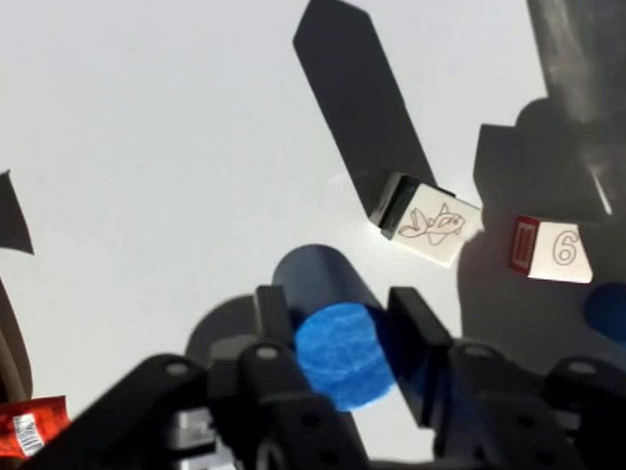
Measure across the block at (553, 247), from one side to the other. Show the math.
Physical size ≈ 2.9 cm
Edges: (549, 279), (558, 221)
Size in pixels = √((558 - 549)² + (279 - 221)²) = 59 px
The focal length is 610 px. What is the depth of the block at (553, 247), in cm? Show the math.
Depth = focal length × physical size / size in pixels = 610 × 2.9 / 59 = 30.0 cm
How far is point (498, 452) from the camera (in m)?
0.091
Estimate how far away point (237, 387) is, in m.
0.122
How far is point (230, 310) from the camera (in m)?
0.352
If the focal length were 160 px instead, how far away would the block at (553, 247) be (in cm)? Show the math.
Depth = focal length × physical size / size in pixels = 160 × 2.9 / 59 = 7.9 cm
